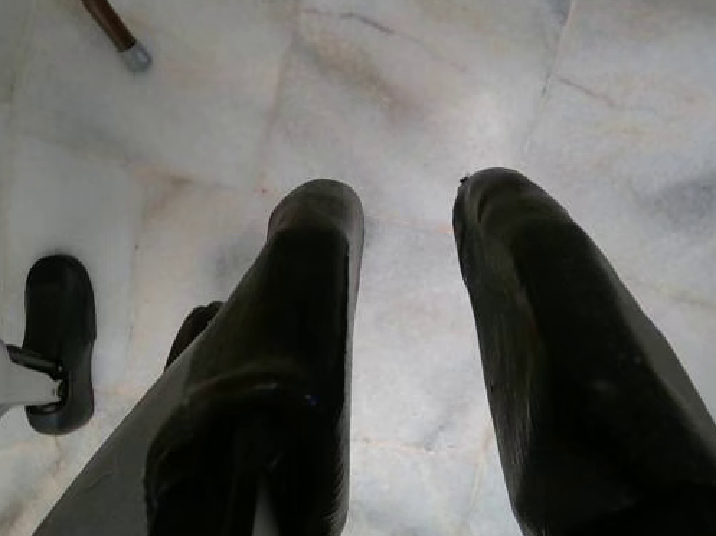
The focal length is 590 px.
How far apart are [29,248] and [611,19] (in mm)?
697

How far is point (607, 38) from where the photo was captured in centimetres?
62.7

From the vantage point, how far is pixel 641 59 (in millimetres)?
630

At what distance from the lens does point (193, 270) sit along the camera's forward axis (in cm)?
65.1

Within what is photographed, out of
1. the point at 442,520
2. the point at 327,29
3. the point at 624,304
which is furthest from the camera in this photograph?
the point at 442,520

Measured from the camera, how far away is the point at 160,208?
2.113ft

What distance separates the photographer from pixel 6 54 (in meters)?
0.638

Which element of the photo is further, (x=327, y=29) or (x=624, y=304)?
(x=327, y=29)

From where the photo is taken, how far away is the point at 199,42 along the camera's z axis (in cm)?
62.9

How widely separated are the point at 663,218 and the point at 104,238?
2.076ft

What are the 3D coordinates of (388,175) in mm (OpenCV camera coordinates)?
(33, -104, 641)

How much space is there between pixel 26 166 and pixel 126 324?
0.670 feet

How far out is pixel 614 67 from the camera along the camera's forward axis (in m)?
0.630

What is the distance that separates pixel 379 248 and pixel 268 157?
0.521 feet

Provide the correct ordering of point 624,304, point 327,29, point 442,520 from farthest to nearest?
point 442,520 > point 327,29 > point 624,304

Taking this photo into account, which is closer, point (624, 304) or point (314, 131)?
point (624, 304)

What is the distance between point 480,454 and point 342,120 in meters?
0.415

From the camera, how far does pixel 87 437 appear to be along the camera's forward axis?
67.6 centimetres

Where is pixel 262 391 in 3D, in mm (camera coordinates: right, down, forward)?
(-13, 16, 78)

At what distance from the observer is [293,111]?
63.4 centimetres

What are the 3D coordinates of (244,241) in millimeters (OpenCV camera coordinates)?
(-127, -30, 648)

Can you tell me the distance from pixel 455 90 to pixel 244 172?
0.252 metres

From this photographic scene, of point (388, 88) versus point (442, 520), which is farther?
point (442, 520)
